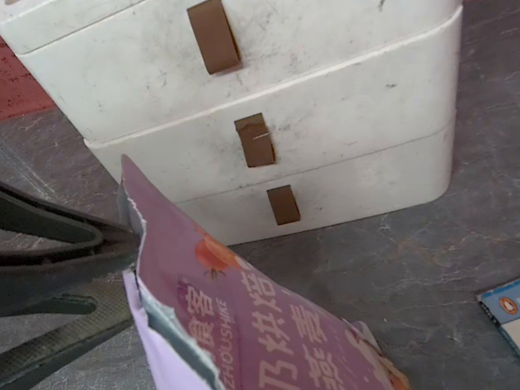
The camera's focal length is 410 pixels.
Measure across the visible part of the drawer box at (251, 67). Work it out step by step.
Actual size ~ 27.6 cm
Endpoints: (25, 67), (458, 67)
Apparent size = 458 - 25 = 433 px
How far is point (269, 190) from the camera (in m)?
0.34
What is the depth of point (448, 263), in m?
0.32
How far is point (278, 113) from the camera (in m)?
0.28
